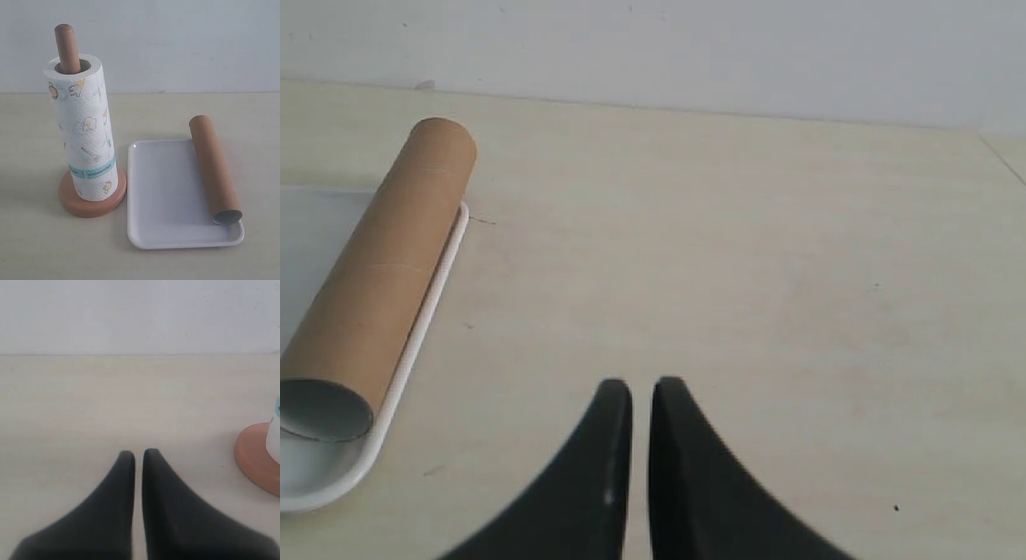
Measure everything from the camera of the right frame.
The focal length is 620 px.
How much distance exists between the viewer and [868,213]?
51.0cm

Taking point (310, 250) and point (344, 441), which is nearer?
point (344, 441)

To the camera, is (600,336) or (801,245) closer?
(600,336)

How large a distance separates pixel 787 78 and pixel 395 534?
53.0 cm

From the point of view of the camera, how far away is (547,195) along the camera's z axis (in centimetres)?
49.4

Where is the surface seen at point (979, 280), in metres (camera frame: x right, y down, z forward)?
(0.232, 0.000, 0.446)

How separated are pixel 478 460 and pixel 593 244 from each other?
0.189m

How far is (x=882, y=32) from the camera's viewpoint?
59.0cm

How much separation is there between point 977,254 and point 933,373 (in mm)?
151

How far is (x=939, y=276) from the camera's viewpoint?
447mm

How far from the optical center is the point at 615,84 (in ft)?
2.065

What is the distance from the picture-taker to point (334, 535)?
0.267m

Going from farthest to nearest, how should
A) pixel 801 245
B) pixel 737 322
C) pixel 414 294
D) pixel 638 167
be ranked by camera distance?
pixel 638 167, pixel 801 245, pixel 737 322, pixel 414 294

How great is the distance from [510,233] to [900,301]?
274mm

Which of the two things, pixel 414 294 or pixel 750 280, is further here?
pixel 750 280

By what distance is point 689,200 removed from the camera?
50.6 centimetres

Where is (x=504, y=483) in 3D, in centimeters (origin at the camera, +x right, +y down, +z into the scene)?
(-6.8, 9.3, 28.9)

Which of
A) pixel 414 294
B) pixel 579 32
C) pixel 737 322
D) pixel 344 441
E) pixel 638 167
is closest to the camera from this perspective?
pixel 344 441

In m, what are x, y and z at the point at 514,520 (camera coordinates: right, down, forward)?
(-0.016, 0.027, 0.072)

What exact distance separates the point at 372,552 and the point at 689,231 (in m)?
0.292

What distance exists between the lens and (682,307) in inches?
15.65

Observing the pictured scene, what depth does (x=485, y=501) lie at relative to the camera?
0.282 meters

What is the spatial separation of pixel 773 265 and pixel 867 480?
0.174 meters
